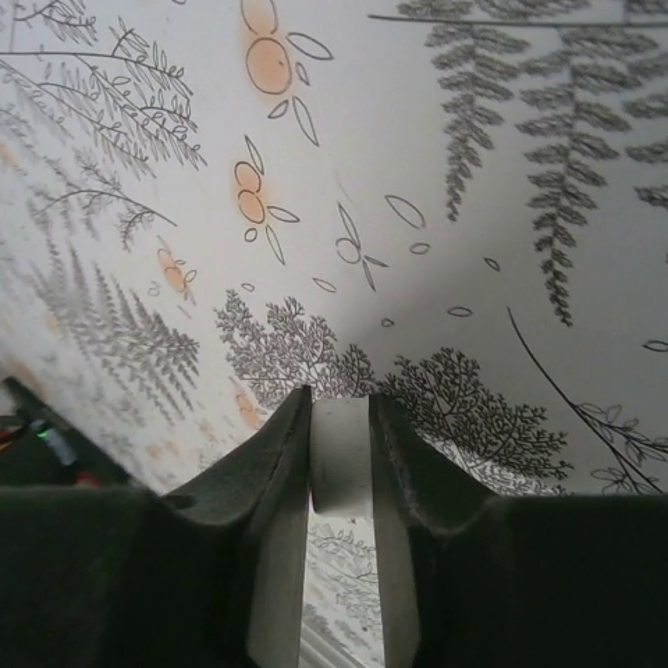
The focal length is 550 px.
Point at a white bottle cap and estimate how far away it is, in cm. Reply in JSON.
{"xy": [343, 452], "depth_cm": 13.7}
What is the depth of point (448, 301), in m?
0.11
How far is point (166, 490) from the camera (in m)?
0.36
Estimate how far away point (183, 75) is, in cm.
13.0
